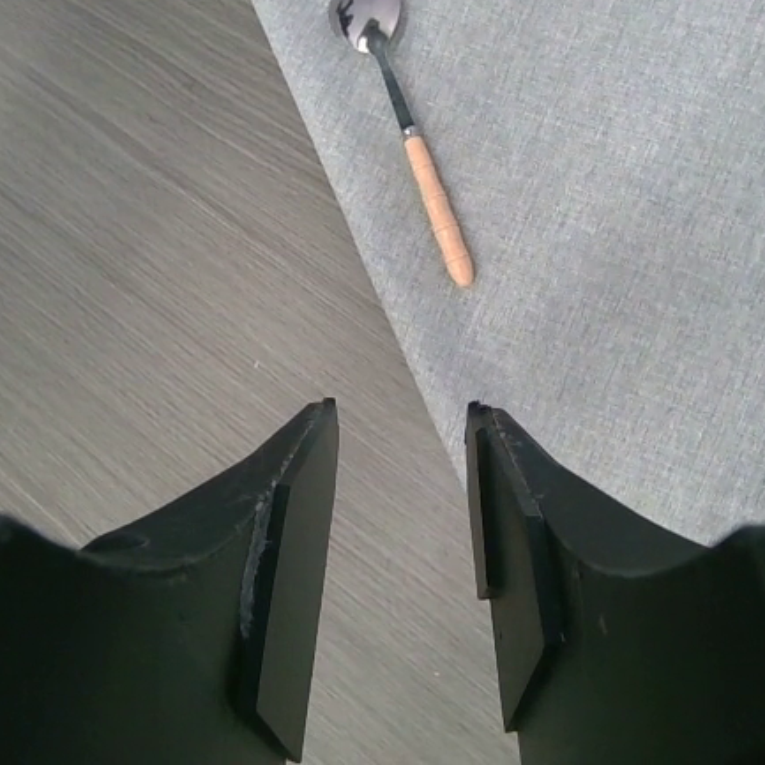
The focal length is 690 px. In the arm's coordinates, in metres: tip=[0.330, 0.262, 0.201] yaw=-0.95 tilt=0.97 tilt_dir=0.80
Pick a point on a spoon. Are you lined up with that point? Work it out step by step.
Spoon: at (364, 9)
Spot straight below the gripper: (506, 405)
Gap right in the picture ≈ -0.067 m
Gap up in the picture ≈ 0.195 m
Picture right, in the arm's axes = (cos(yaw), sin(yaw)) = (cos(-0.95), sin(-0.95)) = (0.582, -0.813)
Picture up, in the arm's axes = (-sin(yaw), cos(yaw)) = (0.813, 0.582)
Move = gap right × picture right + gap up × picture up = -0.067 × (0.582, -0.813) + 0.195 × (0.813, 0.582) = (0.120, 0.168) m
Goal = tip + move = (0.330, 0.262) + (0.120, 0.168) = (0.450, 0.430) m
Distance to move = √(0.120² + 0.168²) = 0.206 m
Lined up (within 0.02 m)? 0.206 ≥ 0.02, so no
